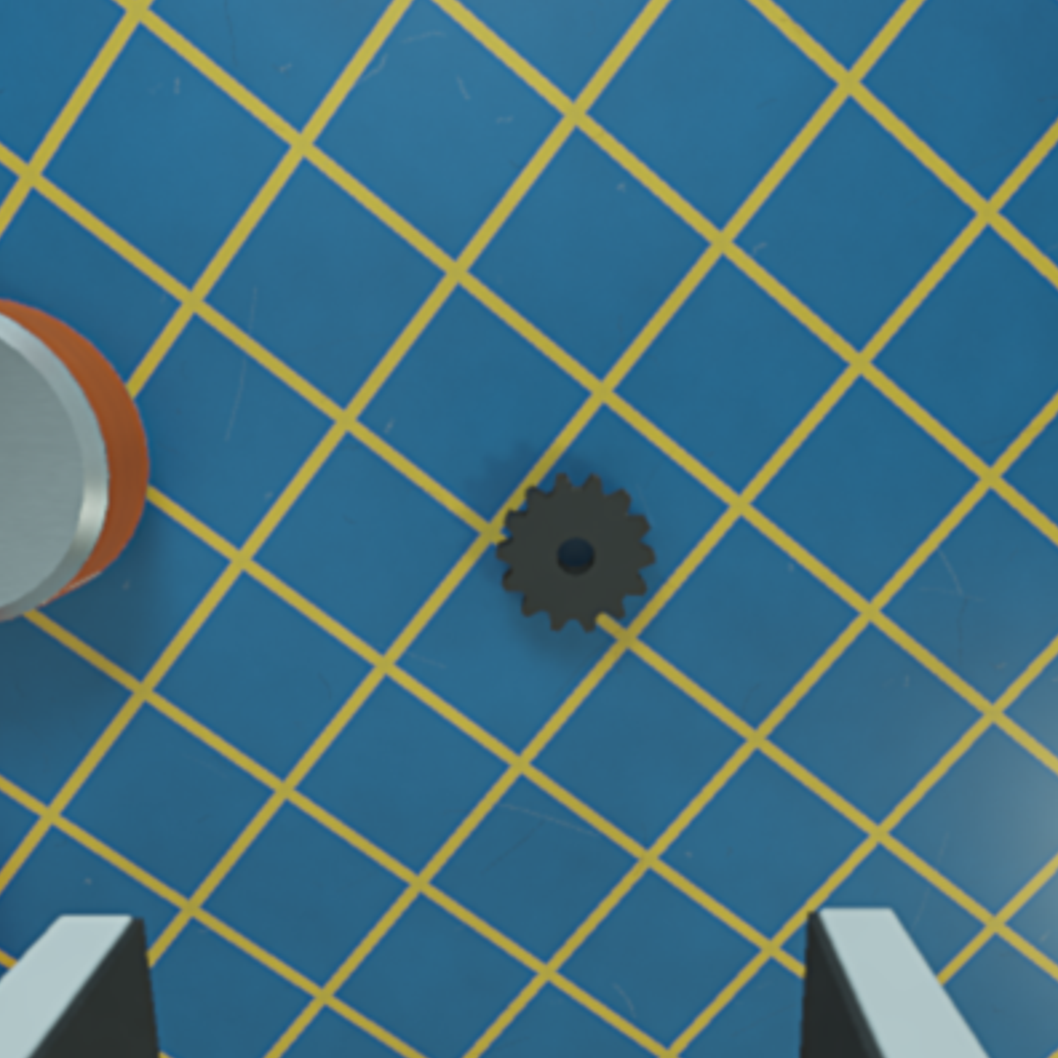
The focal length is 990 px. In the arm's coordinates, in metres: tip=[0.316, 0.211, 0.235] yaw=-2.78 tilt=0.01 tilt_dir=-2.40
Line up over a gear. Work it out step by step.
Gear: at (586, 581)
Going straight down, the gripper lands at: (523, 591)
Offset right in the picture ≈ 0.019 m
Offset up in the picture ≈ 0.006 m
Picture right, in the arm's axes = (cos(yaw), sin(yaw)) = (cos(-2.78), sin(-2.78)) = (-0.935, -0.354)
Picture up, in the arm's axes = (-sin(yaw), cos(yaw)) = (0.354, -0.935)
Move = offset right × picture right + offset up × picture up = 0.019 × (-0.935, -0.354) + 0.006 × (0.354, -0.935) = (-0.016, -0.012) m
Target = tip + move = (0.316, 0.211) + (-0.016, -0.012) = (0.300, 0.199) m
Length of the move = √((-0.016)² + (-0.012)²) = 0.02000 m
Lined up before moving (within 0.02 m)? 0.02000 ≥ 0.02, so no
